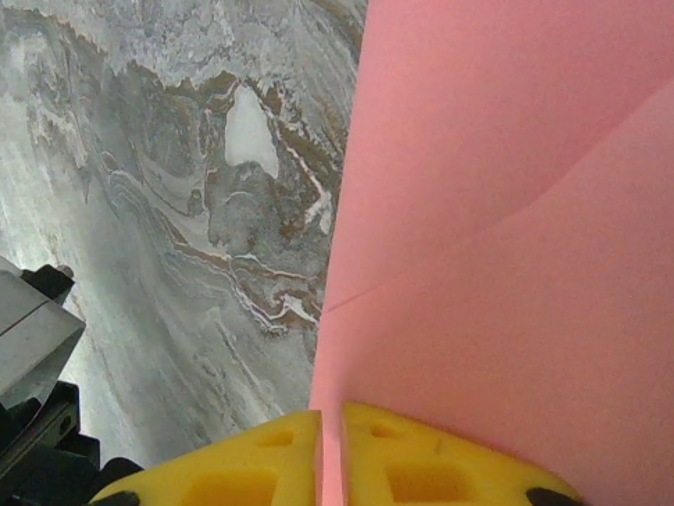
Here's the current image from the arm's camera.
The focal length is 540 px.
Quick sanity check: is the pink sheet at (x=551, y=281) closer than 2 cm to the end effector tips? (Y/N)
N
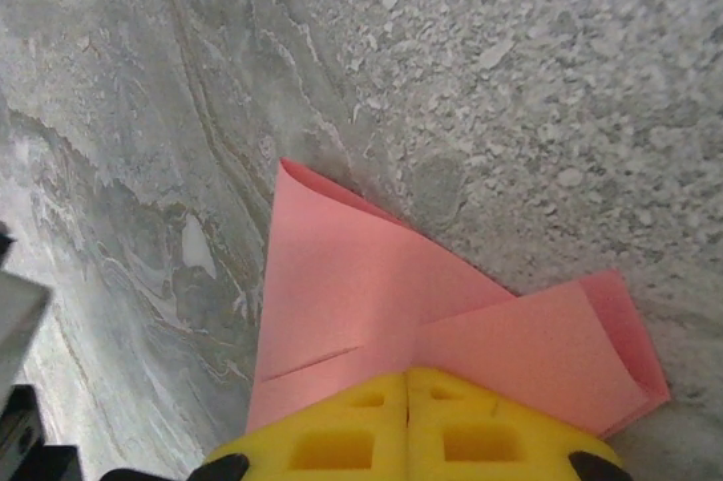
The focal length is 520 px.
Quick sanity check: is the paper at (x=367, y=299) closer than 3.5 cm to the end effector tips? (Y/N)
Y
